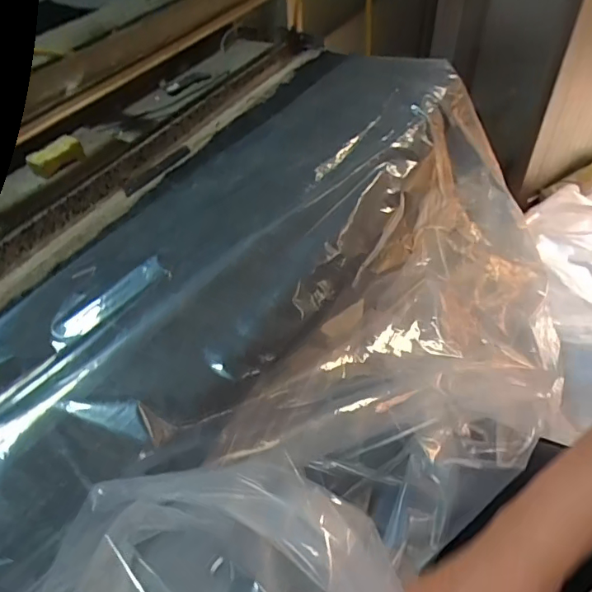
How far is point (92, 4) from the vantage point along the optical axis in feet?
2.754

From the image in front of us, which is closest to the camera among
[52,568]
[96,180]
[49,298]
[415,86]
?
[52,568]

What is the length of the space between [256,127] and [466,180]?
280mm

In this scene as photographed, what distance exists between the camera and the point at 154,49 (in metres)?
0.467

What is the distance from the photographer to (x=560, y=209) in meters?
1.040

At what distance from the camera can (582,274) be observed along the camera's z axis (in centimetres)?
89.7

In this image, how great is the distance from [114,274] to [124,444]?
0.171 metres

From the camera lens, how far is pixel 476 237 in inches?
24.87

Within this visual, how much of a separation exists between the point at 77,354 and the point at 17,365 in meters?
0.039

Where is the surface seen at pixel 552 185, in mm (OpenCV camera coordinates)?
(750, -325, 1448)

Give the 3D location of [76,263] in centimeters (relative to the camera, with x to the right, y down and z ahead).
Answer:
(-18.5, -2.7, 41.5)

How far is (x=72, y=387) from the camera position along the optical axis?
0.339 metres

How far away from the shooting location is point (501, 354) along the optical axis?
1.625 ft

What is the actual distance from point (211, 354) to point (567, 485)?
240 millimetres

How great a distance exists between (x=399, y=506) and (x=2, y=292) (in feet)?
1.199

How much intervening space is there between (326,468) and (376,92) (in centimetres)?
42.5

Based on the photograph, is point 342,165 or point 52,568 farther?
point 342,165

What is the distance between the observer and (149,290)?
391 millimetres

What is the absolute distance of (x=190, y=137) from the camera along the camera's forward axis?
1.822 feet

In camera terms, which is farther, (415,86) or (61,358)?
(415,86)

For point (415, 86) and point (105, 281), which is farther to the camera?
point (415, 86)

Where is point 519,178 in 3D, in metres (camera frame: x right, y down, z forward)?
(0.649, -0.342, 1.439)

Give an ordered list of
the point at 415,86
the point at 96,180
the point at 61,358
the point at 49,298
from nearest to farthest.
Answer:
the point at 61,358, the point at 49,298, the point at 96,180, the point at 415,86
